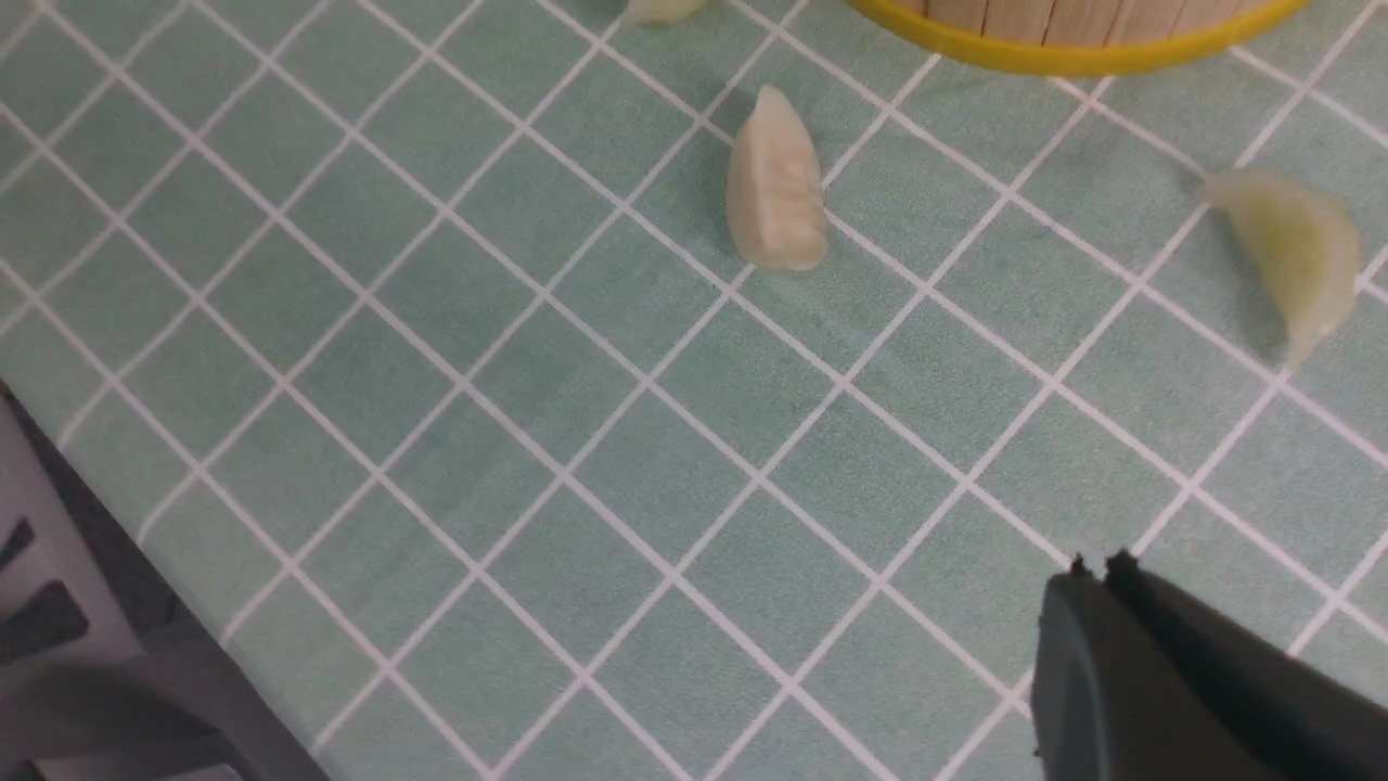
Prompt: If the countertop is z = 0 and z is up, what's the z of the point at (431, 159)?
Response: 0.0 centimeters

